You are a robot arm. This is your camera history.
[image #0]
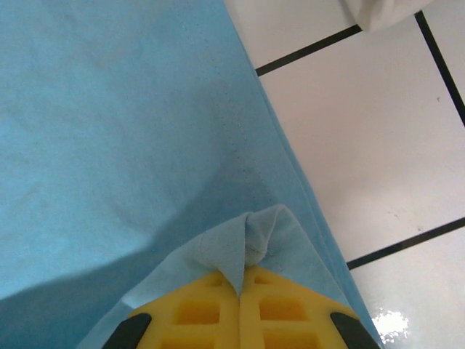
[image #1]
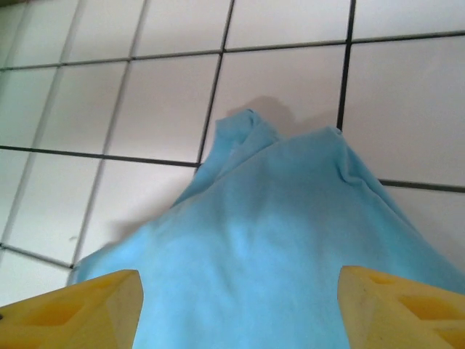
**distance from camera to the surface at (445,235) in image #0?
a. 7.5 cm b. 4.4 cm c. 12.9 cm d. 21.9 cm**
c

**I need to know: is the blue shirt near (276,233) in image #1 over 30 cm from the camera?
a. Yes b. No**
b

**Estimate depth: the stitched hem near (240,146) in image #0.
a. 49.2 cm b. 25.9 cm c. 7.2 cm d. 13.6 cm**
d

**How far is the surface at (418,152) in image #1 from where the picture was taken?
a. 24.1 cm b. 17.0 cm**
b

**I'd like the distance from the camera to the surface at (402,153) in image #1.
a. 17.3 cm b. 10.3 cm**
a

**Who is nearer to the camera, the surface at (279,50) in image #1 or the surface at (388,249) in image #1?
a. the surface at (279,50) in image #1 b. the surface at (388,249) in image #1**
b

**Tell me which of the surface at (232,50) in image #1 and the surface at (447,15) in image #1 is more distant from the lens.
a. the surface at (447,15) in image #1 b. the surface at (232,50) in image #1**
b

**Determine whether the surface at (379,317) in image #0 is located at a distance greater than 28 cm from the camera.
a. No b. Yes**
a

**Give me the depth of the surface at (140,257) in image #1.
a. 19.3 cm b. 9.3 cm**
a

